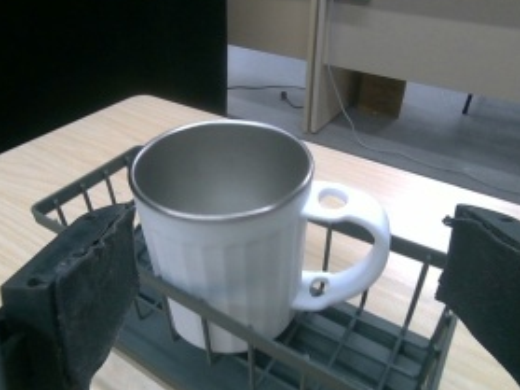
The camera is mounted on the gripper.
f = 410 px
Please tell me how long the mug is. Report lengths in inches. Roughly is fine. Leave out the unit.
5
What's the actual width across the mug (inches)? Roughly is fine. Leave out the unit.
3
depth of the rack
Report lengths in inches. Roughly is fine. Leave out the unit.
9
